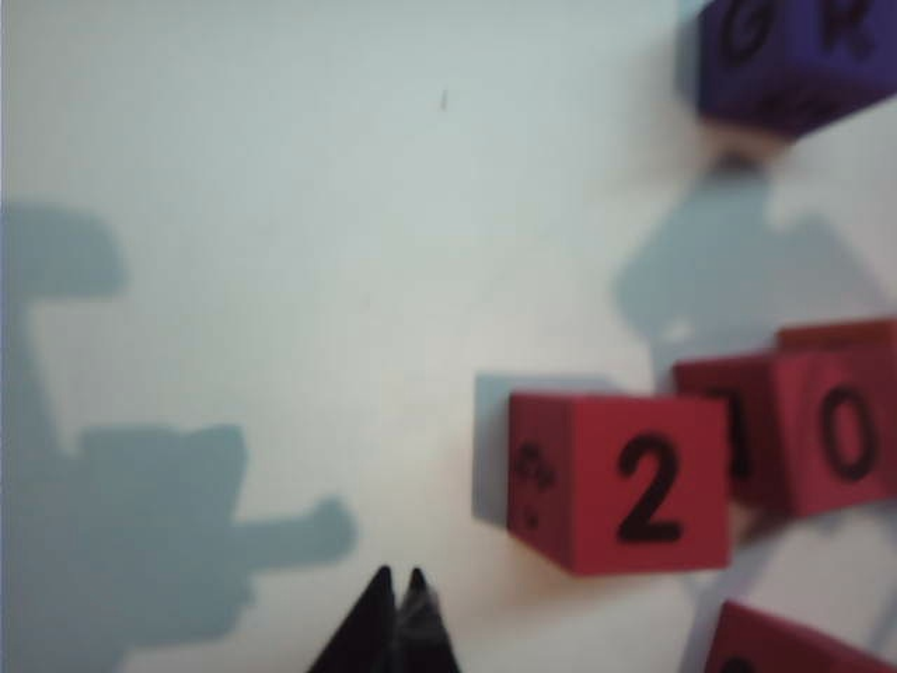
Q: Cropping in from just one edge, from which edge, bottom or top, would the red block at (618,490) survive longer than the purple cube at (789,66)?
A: top
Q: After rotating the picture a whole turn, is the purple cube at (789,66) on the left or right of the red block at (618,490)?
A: right
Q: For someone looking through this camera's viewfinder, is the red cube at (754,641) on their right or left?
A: right
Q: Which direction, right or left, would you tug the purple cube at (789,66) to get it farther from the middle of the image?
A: right
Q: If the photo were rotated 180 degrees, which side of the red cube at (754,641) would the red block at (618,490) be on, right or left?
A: right
